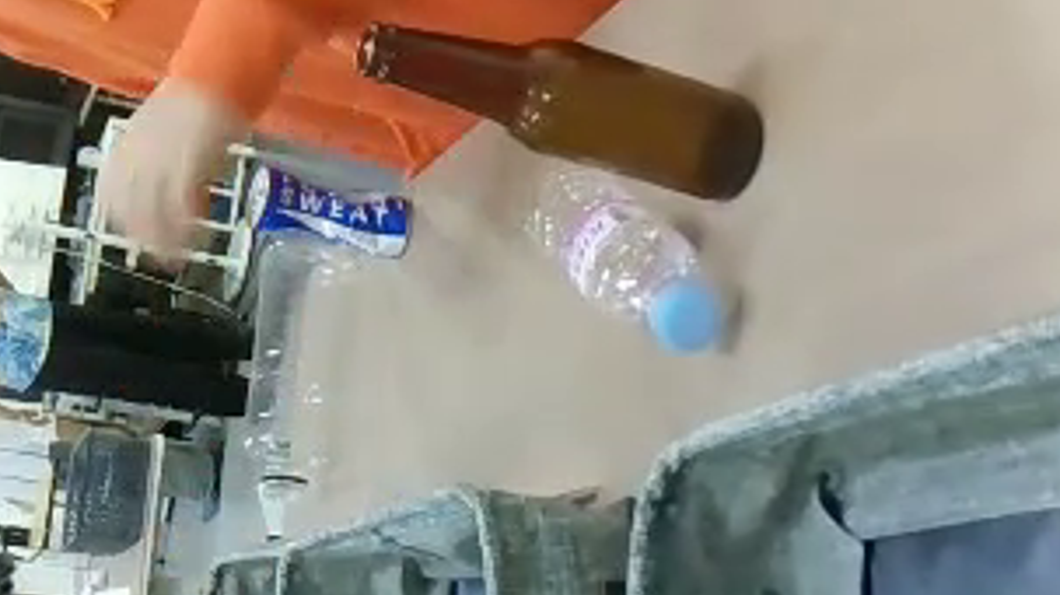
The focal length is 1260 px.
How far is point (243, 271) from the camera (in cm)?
516.9
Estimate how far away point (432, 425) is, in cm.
91.6
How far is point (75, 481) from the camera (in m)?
2.921
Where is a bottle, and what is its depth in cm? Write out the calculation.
Position in the image: (610, 113)
Edges: (364, 35), (758, 160)
Size in pixels = sqrt((758 - 364)**2 + (160 - 35)**2) = 413 px
True size ~ 19.3 cm
Depth = focal length * true size / size in pixels = 1260 * 19.3 / 413 = 58.9 cm
